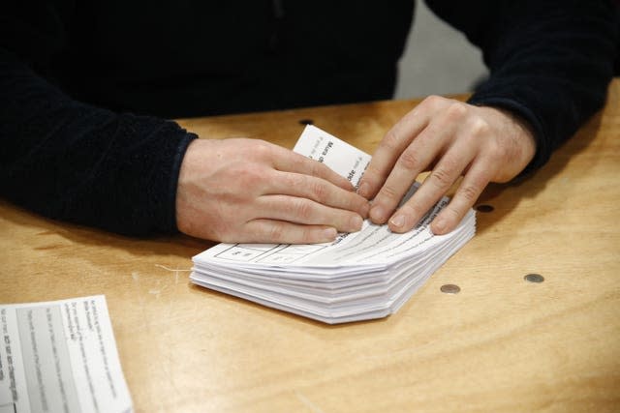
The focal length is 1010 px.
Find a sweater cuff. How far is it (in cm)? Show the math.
Pixel: (530, 122)
Edges: (480, 93), (545, 162)
Span in the image = sqrt((545 - 480)^2 + (162 - 93)^2) = 95 px
Real span ≈ 9.0 cm
Depth = focal length * real span / span in the image = 1010 * 9.0 / 95 = 95.7 cm
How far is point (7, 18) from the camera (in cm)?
98.1
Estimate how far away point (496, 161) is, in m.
0.91
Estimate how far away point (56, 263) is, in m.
0.86
